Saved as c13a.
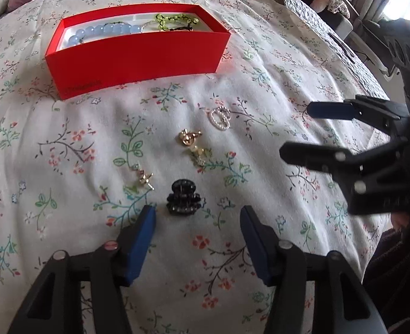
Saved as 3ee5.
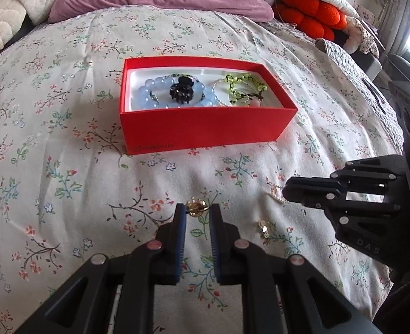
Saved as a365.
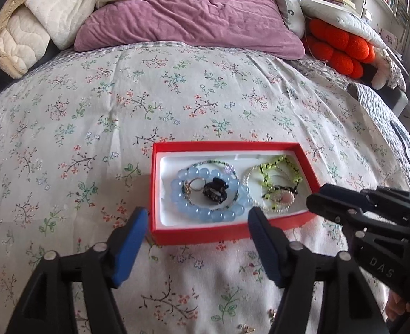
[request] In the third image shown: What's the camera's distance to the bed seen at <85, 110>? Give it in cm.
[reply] 25.6 cm
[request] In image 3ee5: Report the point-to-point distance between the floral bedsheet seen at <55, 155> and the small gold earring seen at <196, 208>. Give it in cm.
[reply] 15.0 cm
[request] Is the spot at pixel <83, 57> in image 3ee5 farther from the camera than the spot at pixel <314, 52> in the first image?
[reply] no
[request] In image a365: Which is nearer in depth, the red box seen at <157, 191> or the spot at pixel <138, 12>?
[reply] the red box seen at <157, 191>
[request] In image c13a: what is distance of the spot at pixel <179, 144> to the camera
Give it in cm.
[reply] 14.6 cm
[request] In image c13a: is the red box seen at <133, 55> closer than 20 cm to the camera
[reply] yes
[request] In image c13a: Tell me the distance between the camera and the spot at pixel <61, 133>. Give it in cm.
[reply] 11.6 cm
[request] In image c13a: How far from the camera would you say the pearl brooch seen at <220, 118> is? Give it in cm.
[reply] 16.7 cm
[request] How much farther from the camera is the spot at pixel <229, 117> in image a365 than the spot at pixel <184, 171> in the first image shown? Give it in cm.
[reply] 15.3 cm
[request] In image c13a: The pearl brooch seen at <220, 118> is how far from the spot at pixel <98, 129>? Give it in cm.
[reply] 10.8 cm
